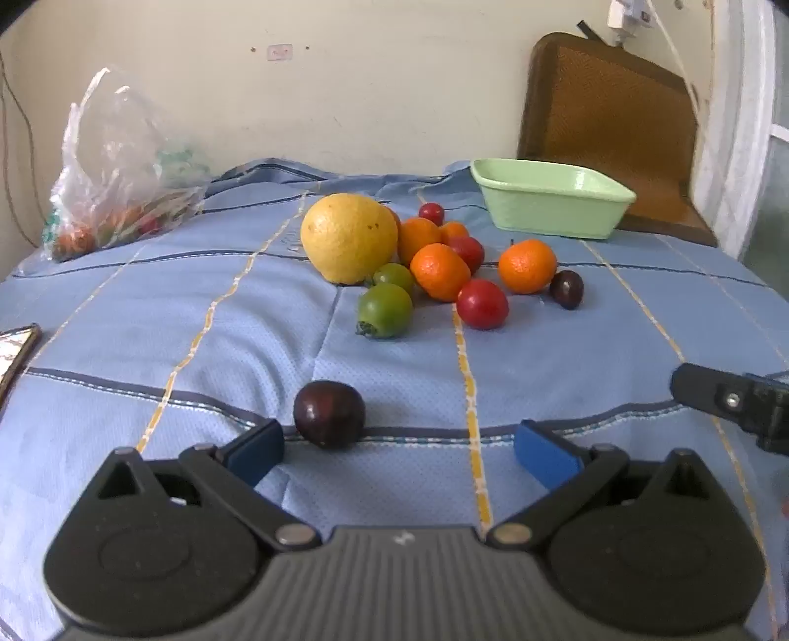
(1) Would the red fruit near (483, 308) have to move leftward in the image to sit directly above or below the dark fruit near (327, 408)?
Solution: yes
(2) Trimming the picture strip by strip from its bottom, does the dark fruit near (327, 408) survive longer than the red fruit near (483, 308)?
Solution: no
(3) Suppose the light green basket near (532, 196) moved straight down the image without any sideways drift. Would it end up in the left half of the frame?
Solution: no
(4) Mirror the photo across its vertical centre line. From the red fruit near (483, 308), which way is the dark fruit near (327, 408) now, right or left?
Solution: right
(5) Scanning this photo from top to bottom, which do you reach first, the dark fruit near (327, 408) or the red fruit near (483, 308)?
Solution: the red fruit
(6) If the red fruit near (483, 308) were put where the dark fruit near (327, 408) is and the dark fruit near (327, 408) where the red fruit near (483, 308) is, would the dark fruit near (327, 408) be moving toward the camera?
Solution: no
